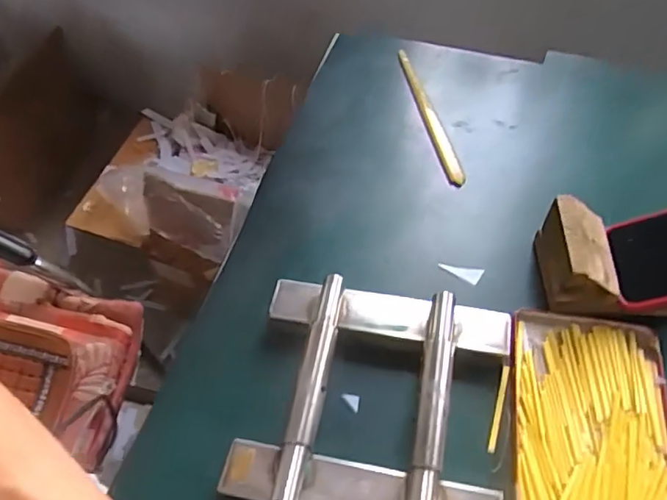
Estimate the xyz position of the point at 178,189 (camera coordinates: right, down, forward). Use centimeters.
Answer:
(-27.2, -10.6, 98.2)

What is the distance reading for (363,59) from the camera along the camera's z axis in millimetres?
689

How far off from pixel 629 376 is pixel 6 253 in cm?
70.0

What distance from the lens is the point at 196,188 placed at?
988mm

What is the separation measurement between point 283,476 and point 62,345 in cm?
42.2

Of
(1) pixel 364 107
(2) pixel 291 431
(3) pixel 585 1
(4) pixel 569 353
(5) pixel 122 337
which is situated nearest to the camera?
(2) pixel 291 431

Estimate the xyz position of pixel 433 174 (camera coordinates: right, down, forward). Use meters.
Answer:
(0.104, -0.079, 0.584)

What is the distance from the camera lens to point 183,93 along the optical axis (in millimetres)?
1359

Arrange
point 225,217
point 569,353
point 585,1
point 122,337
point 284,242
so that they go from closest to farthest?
point 569,353 < point 284,242 < point 122,337 < point 225,217 < point 585,1

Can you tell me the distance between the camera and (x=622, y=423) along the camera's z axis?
0.429 m

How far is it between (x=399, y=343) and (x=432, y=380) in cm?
5.9

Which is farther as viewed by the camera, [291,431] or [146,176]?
[146,176]

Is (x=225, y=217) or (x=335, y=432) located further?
(x=225, y=217)

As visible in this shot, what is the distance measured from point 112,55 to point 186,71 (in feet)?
0.682

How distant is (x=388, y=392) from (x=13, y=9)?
4.681 feet

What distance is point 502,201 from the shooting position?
568mm

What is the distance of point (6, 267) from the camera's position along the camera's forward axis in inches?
33.15

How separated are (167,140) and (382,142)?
746mm

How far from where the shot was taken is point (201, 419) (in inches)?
17.75

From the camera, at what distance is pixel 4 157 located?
1418 mm

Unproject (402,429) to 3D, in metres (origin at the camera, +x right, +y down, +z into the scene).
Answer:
(0.051, 0.132, 0.415)

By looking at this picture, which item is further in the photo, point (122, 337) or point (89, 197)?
point (89, 197)

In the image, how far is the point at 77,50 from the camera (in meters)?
1.389
